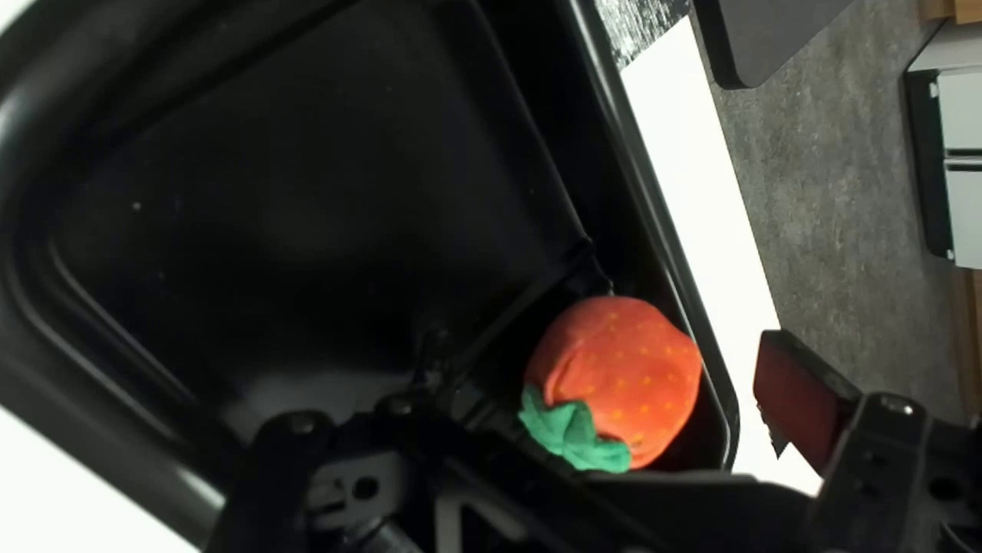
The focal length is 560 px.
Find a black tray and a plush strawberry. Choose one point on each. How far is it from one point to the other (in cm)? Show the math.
Black tray: pixel (328, 185), depth ≈ 14.7 cm
Plush strawberry: pixel (615, 363), depth ≈ 15.9 cm
Difference in the image plane ≈ 9.1 cm
Depth difference = 15.9 - 14.7 = 1.2 cm
Distance = √(difference in the image plane² + depth difference²) = √(9.1² + 1.2²) = 9.2 cm
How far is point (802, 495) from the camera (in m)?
0.093
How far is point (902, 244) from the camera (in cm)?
239.3
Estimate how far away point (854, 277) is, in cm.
221.3
